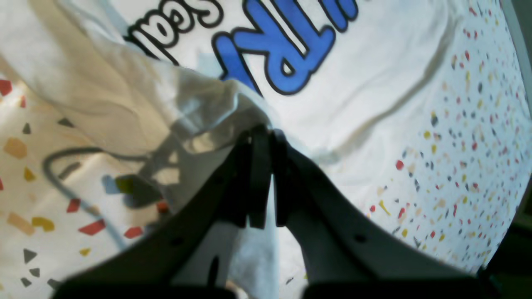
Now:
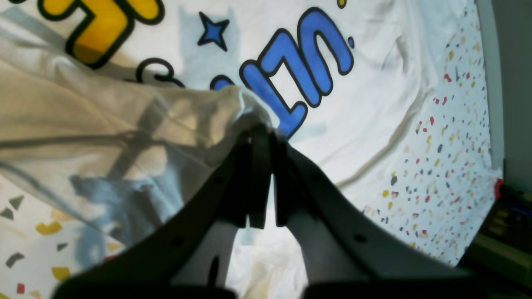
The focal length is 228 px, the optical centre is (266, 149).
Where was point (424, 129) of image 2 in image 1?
[461, 64]
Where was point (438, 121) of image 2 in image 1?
[473, 55]
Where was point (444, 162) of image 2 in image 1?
[487, 104]
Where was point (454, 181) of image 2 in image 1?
[500, 128]
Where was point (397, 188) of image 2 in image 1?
[440, 131]
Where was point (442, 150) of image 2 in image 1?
[482, 90]
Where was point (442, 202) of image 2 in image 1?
[490, 152]
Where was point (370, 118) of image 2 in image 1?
[401, 48]
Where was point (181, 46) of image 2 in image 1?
out of view
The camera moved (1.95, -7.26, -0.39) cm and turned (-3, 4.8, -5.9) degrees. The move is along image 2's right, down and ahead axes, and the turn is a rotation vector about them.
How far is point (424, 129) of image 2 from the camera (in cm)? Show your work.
In image 1: (461, 64)
Lens distortion: small
Corrected for the turn = (461, 64) rotated by (3, -4.8, 5.9) degrees = (441, 75)
Parallax in y = 75 - 129 = -54 px
Pixels from centre = 75 - 149 = -74 px
Depth = (focal length * move down - pixels from centre * move ahead) / parallax = (228 * (-7.26) - (-74) * (-0.39)) / (-54) = (-1655.28 - 28.86) / (-54) = -1684.14 / (-54) = 31.2 cm
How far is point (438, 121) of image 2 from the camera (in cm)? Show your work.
In image 1: (473, 55)
Lens distortion: small
Corrected for the turn = (473, 55) rotated by (3, -4.8, 5.9) degrees = (453, 68)
Parallax in y = 68 - 121 = -53 px
Pixels from centre = 68 - 149 = -81 px
Depth = (focal length * move down - pixels from centre * move ahead) / parallax = (228 * (-7.26) - (-81) * (-0.39)) / (-53) = (-1655.28 - 31.59) / (-53) = -1686.87 / (-53) = 31.8 cm
